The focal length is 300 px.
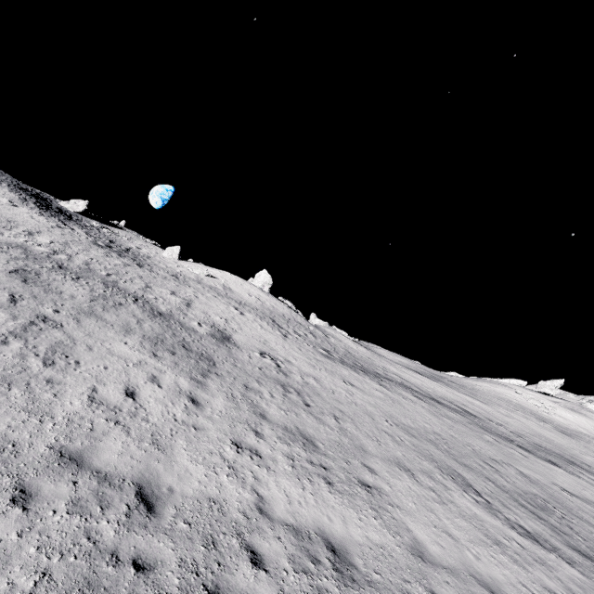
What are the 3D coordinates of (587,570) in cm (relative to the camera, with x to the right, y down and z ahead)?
(925, 869, 944)

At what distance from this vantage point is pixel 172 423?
27.7 ft

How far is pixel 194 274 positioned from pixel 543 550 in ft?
122

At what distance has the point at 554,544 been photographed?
10.2 m

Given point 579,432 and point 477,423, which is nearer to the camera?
point 477,423

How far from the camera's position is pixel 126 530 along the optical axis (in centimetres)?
505

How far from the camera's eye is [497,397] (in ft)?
161

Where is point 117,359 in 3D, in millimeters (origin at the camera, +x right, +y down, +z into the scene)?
(-6472, 2258, 10703)

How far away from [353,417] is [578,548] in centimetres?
877

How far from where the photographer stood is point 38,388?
767 cm

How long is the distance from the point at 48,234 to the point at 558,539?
37.3 meters

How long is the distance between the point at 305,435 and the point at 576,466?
2695cm

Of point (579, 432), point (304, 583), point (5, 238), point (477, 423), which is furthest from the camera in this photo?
point (579, 432)

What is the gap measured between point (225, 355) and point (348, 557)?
10538 millimetres

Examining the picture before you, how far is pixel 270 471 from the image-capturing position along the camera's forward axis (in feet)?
26.7

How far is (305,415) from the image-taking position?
12.4 metres

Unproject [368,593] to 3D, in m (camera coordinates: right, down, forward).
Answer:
(1.38, 5.67, 5.68)

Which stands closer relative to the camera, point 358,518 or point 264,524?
point 264,524

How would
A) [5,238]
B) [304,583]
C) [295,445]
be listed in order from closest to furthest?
[304,583], [295,445], [5,238]

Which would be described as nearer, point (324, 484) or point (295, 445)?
point (324, 484)

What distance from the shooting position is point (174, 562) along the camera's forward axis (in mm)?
4832

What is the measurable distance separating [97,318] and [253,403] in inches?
324

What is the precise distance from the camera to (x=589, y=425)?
47812mm
